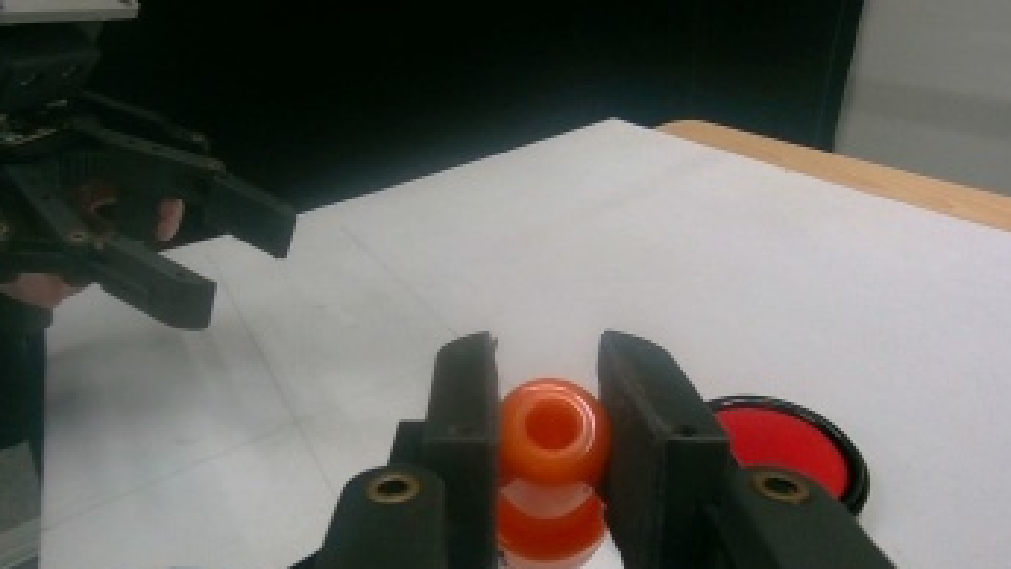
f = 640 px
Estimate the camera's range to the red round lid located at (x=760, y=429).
Roughly 0.239 metres.
